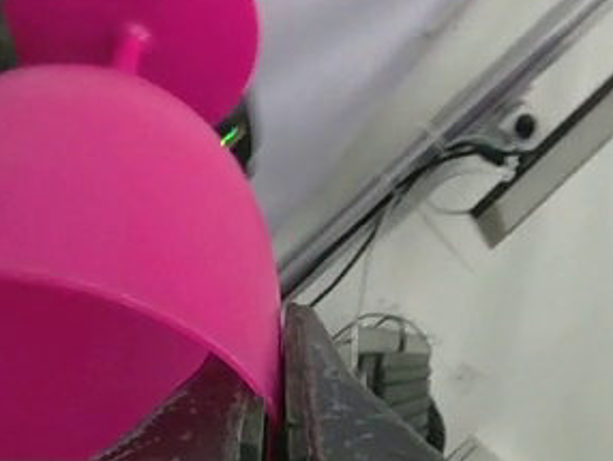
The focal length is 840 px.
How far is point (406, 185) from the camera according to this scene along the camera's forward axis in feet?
2.669

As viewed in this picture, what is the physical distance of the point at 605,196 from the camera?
3.943 feet

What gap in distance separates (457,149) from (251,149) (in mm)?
424

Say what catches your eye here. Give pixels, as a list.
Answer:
- pink cup (11, 316)

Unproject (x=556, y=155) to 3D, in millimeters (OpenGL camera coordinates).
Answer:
(215, 65, -726)

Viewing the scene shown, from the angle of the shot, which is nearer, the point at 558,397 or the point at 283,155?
the point at 283,155

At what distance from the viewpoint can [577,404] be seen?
56.76 inches

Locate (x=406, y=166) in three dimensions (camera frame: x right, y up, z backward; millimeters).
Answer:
(95, 62, -809)

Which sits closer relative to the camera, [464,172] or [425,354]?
[464,172]

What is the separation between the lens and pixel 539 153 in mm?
689

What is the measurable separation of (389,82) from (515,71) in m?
0.145

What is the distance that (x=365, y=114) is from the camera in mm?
904

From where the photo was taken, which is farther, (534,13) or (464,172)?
(534,13)

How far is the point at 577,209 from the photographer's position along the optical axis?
119.3 cm

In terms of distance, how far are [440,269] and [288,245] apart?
287mm

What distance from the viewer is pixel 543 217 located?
1.172m

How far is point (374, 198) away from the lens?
82.7 cm

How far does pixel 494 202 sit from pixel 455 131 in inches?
5.05
